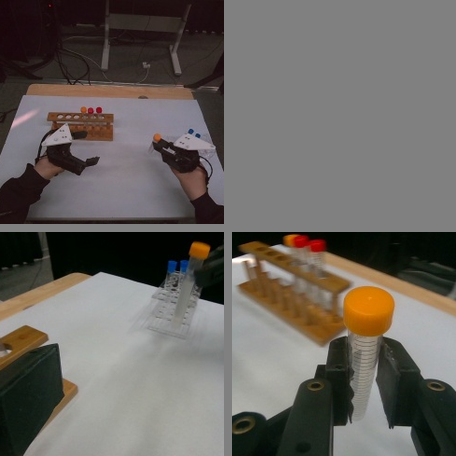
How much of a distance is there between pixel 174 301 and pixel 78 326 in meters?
0.189

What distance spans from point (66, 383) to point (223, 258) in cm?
24.8

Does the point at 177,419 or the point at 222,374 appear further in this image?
the point at 222,374

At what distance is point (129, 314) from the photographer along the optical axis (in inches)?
17.55

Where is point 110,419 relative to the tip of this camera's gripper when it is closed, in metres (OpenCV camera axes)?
(-0.027, 0.085, 0.140)

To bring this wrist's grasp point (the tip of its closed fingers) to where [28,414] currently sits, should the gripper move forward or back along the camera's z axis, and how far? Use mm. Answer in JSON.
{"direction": "back", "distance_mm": 39}

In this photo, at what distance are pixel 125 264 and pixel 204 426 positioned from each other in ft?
3.470

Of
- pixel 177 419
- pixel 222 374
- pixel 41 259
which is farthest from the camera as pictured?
pixel 41 259

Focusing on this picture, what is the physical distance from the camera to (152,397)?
10.82 inches

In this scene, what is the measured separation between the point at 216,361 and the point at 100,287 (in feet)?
1.171

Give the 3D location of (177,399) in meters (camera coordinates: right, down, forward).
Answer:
(0.091, 0.077, 0.271)

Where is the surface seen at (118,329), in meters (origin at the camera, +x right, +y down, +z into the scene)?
(0.015, -0.028, 0.401)

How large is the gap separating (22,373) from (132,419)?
20.6 centimetres

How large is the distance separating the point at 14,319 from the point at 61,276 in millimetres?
1223

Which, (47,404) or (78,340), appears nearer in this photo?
(47,404)

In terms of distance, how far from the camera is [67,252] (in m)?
1.431

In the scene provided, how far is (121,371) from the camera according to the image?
0.313m

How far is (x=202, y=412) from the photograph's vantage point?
0.831ft

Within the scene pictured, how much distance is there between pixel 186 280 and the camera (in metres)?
0.239

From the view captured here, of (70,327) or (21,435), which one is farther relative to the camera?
(70,327)

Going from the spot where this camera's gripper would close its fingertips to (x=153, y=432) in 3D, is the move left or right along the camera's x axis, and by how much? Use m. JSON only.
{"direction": "right", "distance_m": 0.023}

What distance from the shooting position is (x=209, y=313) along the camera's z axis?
45.6 cm

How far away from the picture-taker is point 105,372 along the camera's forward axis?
312mm

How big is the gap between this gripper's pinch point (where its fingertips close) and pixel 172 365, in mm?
225

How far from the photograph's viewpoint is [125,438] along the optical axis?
0.231m

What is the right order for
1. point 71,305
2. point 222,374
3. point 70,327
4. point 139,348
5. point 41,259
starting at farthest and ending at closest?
point 41,259
point 71,305
point 70,327
point 139,348
point 222,374

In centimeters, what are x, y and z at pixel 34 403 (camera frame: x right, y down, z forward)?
(-2.6, 2.1, 7.5)
